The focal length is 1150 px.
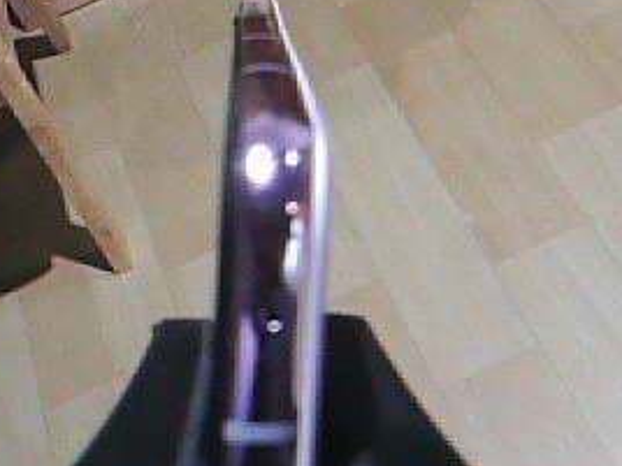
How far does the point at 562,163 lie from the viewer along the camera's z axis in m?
1.441

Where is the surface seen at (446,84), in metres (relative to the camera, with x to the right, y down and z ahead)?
(0.184, -0.201, 1.556)

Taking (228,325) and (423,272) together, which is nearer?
(228,325)

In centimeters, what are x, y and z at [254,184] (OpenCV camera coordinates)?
(-0.5, -0.4, 10.1)

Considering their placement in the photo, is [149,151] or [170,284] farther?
[149,151]

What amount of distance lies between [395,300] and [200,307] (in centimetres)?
24.5

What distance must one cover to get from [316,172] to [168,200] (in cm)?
147.2

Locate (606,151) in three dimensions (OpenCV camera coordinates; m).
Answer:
(0.364, -0.101, 1.434)

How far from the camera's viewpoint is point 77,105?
1.702 m

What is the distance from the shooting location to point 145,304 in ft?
4.828

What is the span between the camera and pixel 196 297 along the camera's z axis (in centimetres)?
145.9

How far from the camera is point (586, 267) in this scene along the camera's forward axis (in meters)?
1.354

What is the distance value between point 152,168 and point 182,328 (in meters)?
1.504

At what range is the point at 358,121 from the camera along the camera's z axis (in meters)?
1.558

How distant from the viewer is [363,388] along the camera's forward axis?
10.2 centimetres

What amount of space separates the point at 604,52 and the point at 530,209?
0.264m

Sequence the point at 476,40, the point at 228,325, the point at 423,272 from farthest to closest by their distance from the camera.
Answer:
the point at 476,40 → the point at 423,272 → the point at 228,325

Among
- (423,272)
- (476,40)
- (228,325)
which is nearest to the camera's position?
(228,325)

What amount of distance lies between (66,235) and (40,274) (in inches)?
2.57

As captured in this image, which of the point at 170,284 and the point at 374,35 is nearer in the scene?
the point at 170,284

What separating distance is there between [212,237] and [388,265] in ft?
0.753

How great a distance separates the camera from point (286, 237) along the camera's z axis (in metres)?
0.101

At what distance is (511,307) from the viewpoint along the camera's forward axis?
53.08 inches
